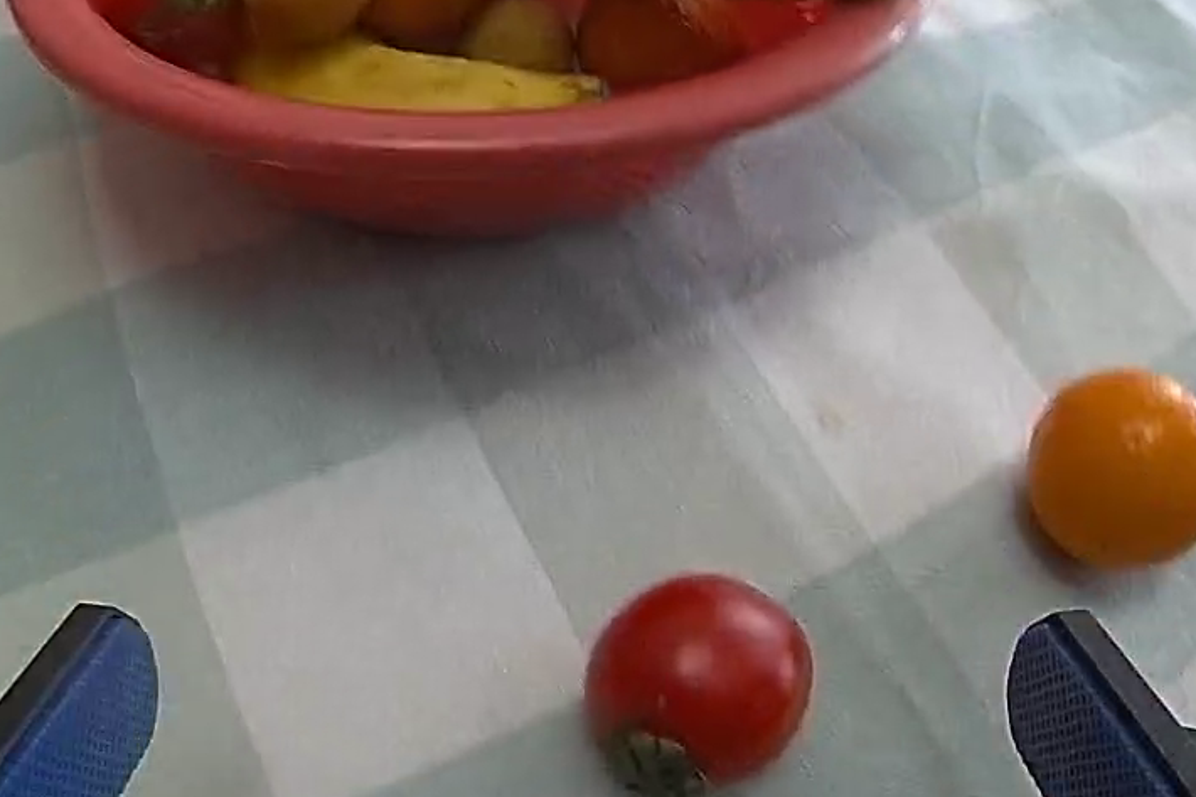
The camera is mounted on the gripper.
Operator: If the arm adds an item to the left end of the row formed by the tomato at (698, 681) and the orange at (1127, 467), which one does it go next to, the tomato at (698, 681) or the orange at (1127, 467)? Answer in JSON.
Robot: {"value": "the tomato"}
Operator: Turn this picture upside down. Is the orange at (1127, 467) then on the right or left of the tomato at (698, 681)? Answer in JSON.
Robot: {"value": "left"}
